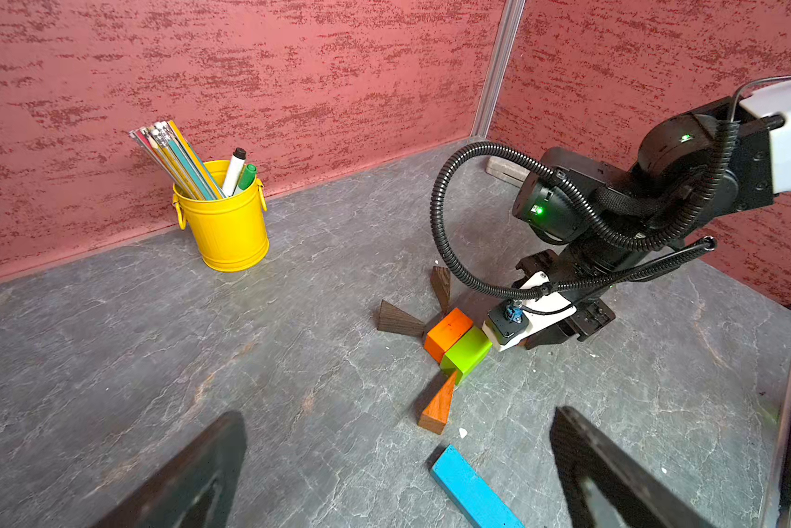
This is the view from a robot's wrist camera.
how far in front of the tool tip is the blue bar located at (475,491), along the approach
about 9.9cm

How far away is the joined blocks located at (462,346) from the hand's fingertips?
about 29.6cm

the move, not forward, that aims the claw at the blue bar located at (475,491)?
right 7.0cm, then down 22.8cm

